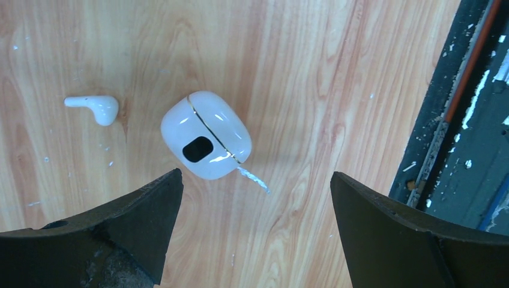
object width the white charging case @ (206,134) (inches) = 2.0
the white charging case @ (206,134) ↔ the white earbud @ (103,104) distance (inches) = 2.4
